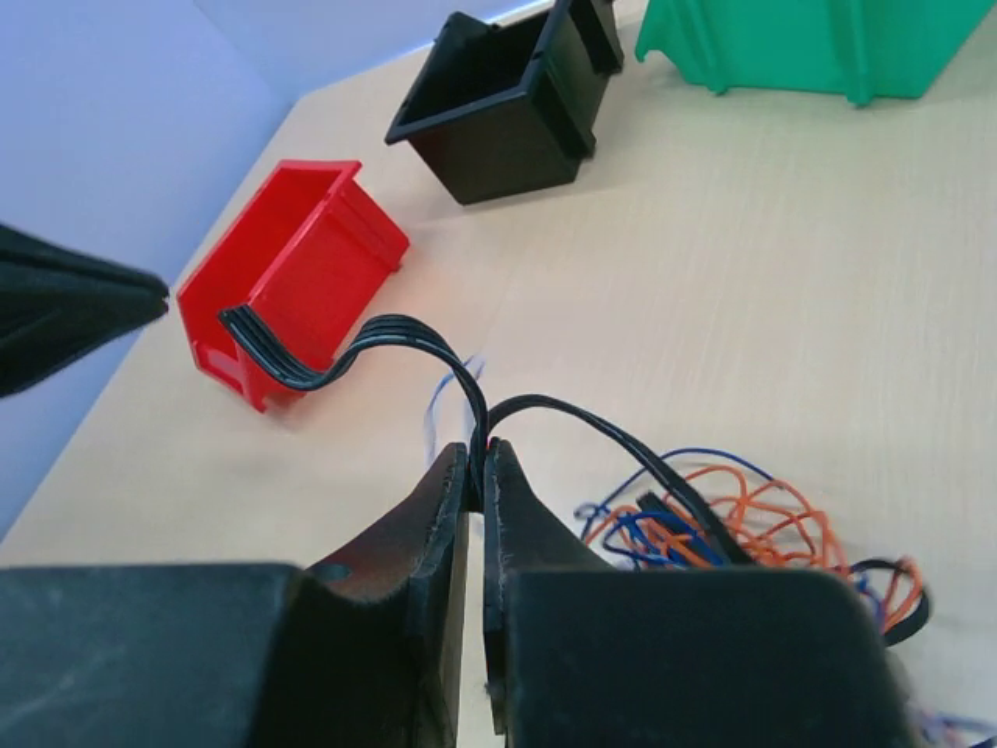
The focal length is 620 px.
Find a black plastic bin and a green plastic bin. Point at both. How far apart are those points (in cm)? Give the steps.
Black plastic bin: at (500, 108), depth: about 36.7 cm
Green plastic bin: at (863, 50), depth: about 28.9 cm
Difference in the image plane: about 17.3 cm
Depth difference = 36.7 - 28.9 = 7.8 cm
Total distance = sqrt(difference in the image plane^2 + depth difference^2) = sqrt(17.3^2 + 7.8^2) = 19.0 cm
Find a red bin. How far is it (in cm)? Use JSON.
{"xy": [313, 248], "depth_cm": 41.6}
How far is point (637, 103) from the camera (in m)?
0.42
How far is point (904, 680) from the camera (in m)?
0.19
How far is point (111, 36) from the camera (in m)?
0.69
